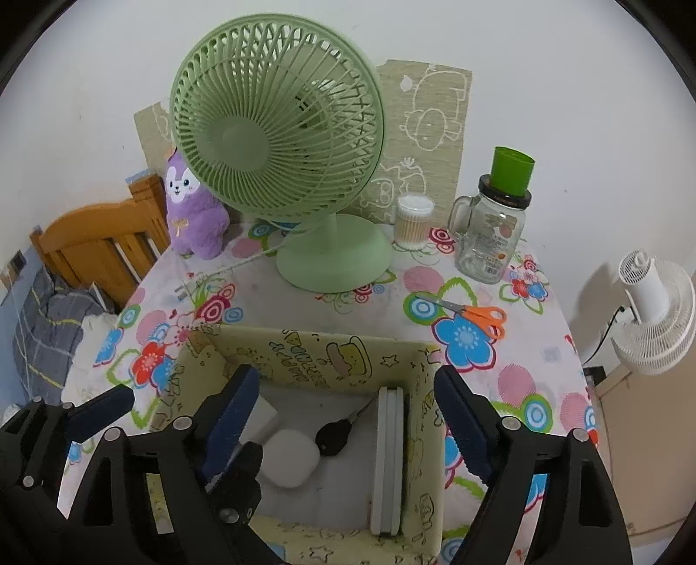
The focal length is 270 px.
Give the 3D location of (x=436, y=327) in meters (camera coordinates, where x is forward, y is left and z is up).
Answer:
(0.307, -0.108, -0.036)

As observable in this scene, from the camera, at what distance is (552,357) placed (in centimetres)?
26.1

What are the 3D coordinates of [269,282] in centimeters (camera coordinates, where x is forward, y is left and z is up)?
(37.1, 10.9, 2.1)

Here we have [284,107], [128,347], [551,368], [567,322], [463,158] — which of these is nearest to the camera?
[284,107]

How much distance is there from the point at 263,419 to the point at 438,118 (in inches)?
17.42

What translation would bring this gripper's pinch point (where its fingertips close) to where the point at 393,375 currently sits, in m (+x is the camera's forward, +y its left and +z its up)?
(0.076, -0.037, -0.025)

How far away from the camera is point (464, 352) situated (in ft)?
0.921

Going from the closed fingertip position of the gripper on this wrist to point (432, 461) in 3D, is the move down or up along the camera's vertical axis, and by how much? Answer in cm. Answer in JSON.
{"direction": "down", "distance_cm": 5.9}

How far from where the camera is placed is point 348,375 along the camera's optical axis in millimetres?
211

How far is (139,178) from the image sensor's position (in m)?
0.390

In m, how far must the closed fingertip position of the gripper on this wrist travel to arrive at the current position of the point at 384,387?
0.093

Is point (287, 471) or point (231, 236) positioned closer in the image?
point (287, 471)

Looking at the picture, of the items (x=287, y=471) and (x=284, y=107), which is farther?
(x=287, y=471)

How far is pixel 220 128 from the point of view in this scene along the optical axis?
0.547 ft

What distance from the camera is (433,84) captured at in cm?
27.7

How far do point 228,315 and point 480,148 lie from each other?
454 mm

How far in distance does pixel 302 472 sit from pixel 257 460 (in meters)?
0.110

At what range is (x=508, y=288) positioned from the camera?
1.130 ft

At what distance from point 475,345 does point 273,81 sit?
12.77 inches

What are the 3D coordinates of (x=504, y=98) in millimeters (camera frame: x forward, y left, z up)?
(265, -240, 302)

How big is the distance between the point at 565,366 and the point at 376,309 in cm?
26.8

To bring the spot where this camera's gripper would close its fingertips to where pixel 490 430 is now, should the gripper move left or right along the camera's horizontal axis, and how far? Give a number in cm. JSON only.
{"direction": "right", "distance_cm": 4.4}

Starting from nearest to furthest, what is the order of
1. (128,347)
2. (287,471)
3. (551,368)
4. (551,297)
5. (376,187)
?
(287,471) < (551,368) < (128,347) < (551,297) < (376,187)

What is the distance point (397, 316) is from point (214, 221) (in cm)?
31.7

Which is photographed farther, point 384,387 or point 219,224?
point 219,224

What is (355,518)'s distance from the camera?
16.8 cm

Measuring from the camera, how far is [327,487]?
189mm
